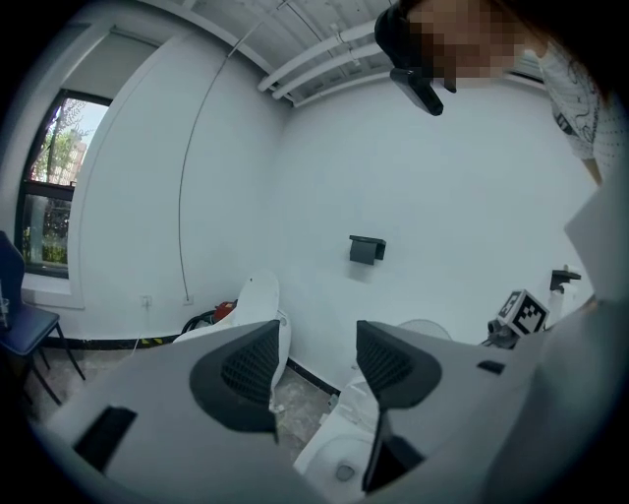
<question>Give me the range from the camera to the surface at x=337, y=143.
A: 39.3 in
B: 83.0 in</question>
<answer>A</answer>
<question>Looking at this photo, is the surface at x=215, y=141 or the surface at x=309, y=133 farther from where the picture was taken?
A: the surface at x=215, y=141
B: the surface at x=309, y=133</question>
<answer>B</answer>
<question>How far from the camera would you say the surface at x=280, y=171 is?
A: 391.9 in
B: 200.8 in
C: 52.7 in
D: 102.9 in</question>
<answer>C</answer>
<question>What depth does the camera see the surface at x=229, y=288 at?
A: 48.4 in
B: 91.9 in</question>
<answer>A</answer>
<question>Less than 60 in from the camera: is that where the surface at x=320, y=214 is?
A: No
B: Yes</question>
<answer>B</answer>
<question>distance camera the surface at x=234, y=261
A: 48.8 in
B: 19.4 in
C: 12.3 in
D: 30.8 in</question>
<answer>A</answer>
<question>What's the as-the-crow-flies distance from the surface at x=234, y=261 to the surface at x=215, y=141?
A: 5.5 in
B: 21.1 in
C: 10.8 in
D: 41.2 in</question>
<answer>D</answer>
